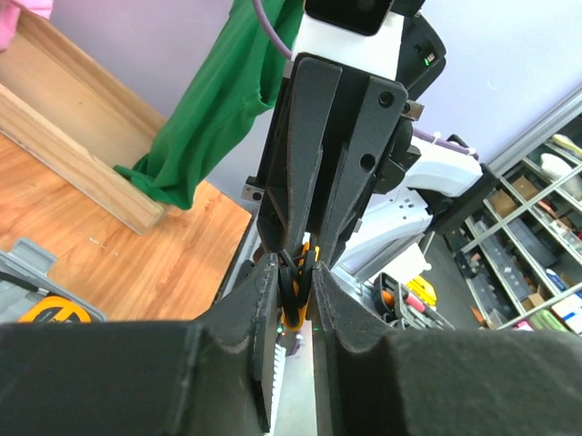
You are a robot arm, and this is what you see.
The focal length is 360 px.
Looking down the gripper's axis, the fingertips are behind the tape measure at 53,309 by 67 millimetres.
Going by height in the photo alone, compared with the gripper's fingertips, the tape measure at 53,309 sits lower.
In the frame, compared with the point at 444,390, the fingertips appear higher.
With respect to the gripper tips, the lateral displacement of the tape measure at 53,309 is 239 millimetres left.
